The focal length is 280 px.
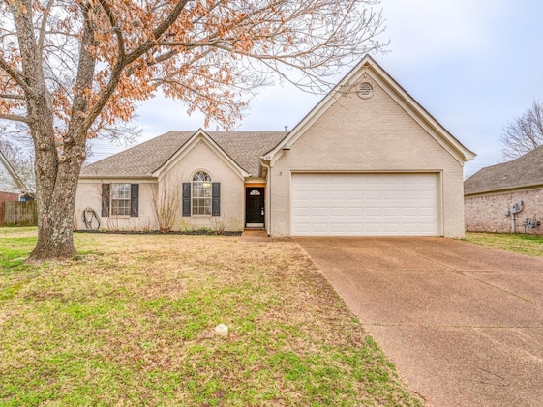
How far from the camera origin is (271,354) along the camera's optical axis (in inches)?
97.5

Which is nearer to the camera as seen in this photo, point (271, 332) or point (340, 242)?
point (271, 332)

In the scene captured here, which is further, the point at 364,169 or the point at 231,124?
the point at 364,169

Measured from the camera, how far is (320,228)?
1049 cm

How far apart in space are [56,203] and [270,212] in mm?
6518

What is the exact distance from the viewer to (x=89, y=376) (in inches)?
84.1

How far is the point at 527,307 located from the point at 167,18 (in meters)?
6.46

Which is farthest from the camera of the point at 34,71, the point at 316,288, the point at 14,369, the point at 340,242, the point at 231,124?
the point at 340,242

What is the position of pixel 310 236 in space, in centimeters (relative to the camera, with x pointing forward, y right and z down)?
(1038, 139, 120)

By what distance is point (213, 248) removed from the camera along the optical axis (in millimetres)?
7800

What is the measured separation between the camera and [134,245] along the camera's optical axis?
333 inches

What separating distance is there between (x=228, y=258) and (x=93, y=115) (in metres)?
3.85

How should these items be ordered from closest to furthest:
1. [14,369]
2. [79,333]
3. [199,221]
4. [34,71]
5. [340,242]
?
[14,369], [79,333], [34,71], [340,242], [199,221]

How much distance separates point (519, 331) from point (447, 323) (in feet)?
2.19

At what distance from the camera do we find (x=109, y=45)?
16.6 feet

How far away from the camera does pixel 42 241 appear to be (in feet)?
17.7

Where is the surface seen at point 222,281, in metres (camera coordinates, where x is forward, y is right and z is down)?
(4.53, -0.80, 1.26)

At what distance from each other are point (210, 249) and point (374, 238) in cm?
569

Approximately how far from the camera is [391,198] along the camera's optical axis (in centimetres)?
1058

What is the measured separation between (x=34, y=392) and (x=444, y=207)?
37.9 feet

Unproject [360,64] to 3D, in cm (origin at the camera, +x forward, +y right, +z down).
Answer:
(1026, 315, -496)

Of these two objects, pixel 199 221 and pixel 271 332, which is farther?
pixel 199 221

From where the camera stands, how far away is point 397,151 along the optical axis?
1047 centimetres
